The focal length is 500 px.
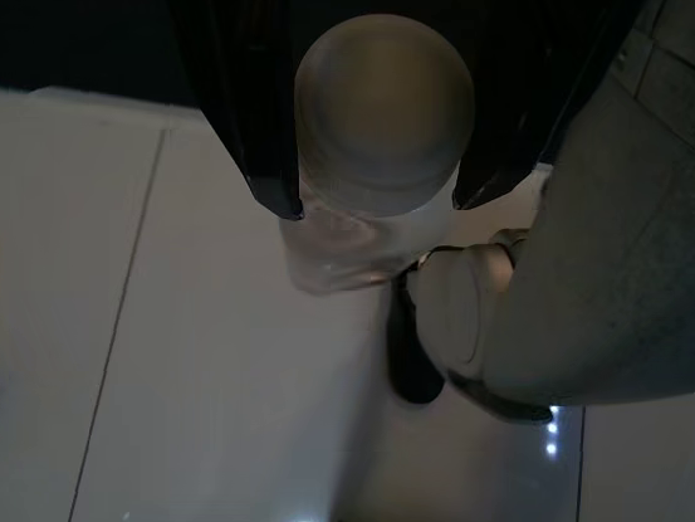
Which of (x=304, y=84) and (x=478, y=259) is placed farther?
(x=478, y=259)

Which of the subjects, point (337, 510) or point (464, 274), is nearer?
point (464, 274)

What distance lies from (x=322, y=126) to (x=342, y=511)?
0.56 meters

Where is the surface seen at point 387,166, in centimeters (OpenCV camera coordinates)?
(0.7, -1.7, 9.2)

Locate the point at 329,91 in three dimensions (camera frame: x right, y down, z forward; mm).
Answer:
(-3, -31, 91)

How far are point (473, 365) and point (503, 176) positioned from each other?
197 mm

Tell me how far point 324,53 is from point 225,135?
0.03 meters

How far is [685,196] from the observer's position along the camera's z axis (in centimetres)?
13.7

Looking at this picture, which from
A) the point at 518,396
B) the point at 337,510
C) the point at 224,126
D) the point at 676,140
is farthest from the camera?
the point at 337,510

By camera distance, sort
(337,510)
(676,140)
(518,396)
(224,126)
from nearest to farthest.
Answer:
1. (224,126)
2. (676,140)
3. (518,396)
4. (337,510)

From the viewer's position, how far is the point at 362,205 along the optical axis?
0.10 metres

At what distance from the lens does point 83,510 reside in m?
0.55

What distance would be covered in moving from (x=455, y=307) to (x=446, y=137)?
21.8cm

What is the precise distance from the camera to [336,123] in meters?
0.09

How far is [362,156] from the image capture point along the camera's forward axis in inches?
3.58

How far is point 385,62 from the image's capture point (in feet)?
0.30

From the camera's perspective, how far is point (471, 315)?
276 mm

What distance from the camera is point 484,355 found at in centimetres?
25.7

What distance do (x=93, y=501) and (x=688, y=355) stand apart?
61.2 cm

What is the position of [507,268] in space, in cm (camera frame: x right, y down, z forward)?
(8.0, 0.4, 25.3)

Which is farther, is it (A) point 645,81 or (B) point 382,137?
(A) point 645,81

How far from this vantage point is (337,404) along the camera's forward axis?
58.5 centimetres
